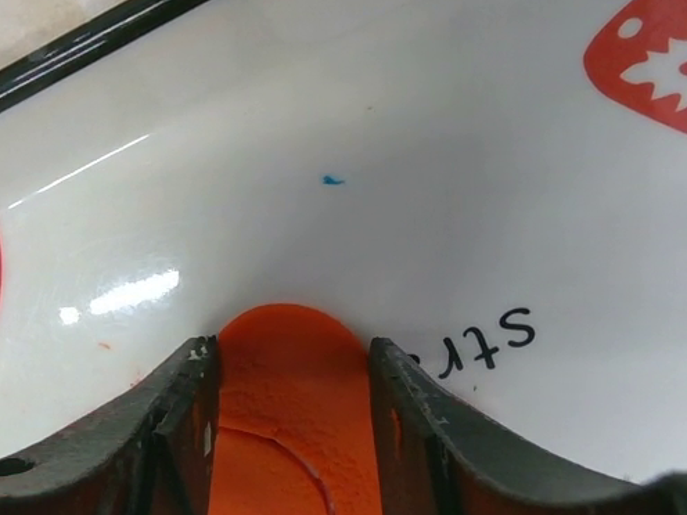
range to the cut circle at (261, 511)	166mm
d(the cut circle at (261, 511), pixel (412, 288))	78mm
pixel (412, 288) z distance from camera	146mm
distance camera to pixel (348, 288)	145mm
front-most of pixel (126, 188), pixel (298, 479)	pixel (126, 188)
